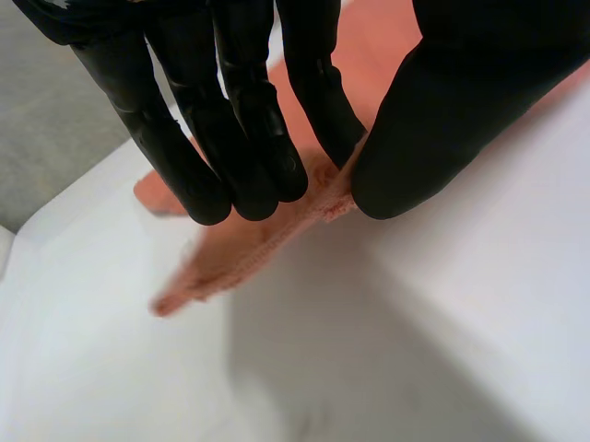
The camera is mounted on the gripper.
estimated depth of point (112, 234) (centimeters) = 37.0
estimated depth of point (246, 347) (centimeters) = 20.2
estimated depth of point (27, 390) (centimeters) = 28.1
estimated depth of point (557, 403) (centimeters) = 12.5
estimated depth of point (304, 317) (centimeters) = 19.5
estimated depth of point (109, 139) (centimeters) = 53.9
